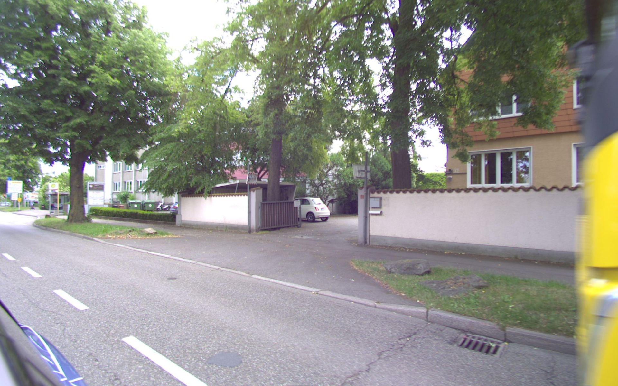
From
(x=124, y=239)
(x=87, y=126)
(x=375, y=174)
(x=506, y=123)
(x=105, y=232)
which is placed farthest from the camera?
(x=375, y=174)

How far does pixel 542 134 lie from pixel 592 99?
2.28 meters

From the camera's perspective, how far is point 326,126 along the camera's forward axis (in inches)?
344

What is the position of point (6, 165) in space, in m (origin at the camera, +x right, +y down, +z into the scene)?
(-56.97, -4.99, 61.39)

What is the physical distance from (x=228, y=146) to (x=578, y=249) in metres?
16.6

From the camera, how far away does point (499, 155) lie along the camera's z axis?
643 inches

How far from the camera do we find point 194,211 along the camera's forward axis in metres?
17.4

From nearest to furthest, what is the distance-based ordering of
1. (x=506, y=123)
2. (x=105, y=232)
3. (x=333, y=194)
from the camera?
(x=105, y=232) < (x=506, y=123) < (x=333, y=194)

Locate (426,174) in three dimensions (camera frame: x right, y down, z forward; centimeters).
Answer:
(419, -58, 1103)

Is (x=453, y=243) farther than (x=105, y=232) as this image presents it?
No

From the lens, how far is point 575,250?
720cm

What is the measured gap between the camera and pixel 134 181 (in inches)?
1945

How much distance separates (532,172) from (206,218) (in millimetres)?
16190

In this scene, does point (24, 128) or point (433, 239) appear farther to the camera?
point (24, 128)

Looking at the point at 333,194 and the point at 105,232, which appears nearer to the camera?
the point at 105,232

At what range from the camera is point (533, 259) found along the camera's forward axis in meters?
7.65

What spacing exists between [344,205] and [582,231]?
2295cm

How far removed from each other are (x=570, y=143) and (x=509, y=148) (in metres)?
2.34

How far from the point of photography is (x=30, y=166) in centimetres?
6265

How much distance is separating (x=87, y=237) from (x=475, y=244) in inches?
581

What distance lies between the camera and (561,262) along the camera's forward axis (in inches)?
287

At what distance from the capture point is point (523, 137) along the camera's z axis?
51.0 ft

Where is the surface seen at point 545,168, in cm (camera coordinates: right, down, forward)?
(1123, -106, 1498)
